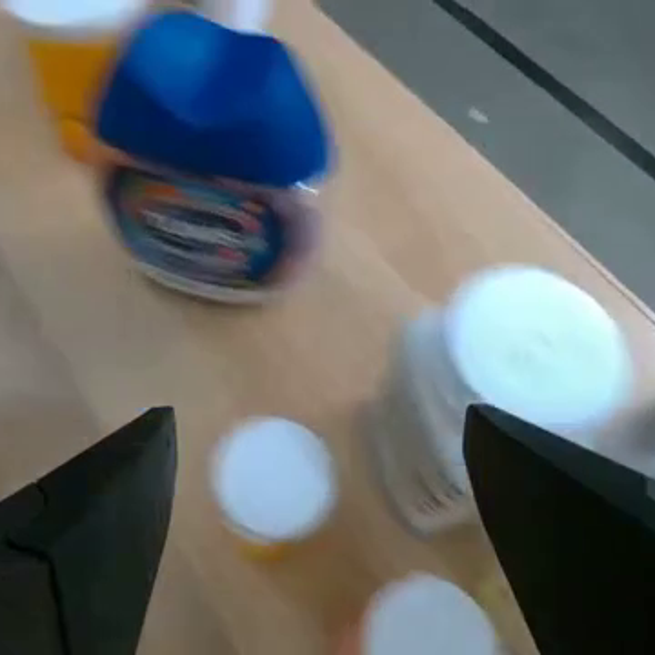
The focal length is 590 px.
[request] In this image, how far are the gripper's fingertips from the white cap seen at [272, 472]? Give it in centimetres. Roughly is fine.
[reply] approx 3 cm
